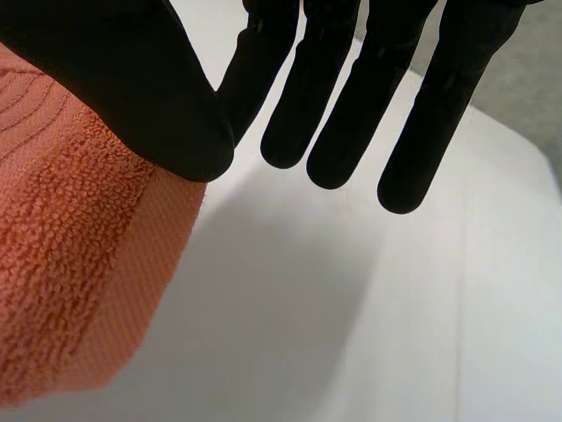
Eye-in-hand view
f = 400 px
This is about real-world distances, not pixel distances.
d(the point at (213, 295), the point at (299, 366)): 4.9 cm
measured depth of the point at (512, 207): 35.9 cm
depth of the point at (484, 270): 27.4 cm
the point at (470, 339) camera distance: 22.7 cm
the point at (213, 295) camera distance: 17.7 cm
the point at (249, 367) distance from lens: 16.5 cm
